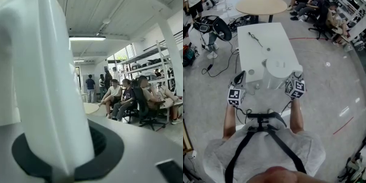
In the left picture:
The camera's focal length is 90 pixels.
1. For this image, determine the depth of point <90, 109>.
Depth: 1.57 m.
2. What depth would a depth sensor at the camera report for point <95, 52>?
Somewhere near 4.34 m.
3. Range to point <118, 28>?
Maybe 2.56 m.
